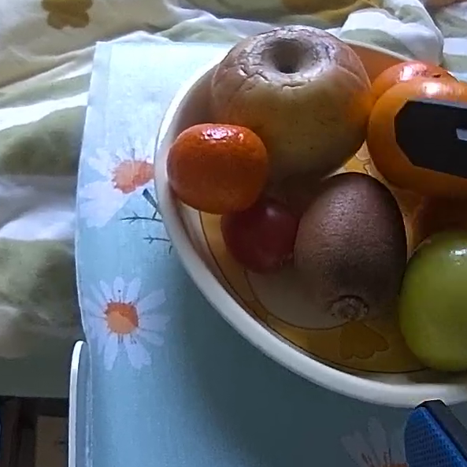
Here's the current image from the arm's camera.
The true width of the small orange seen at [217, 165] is 3.7 centimetres.
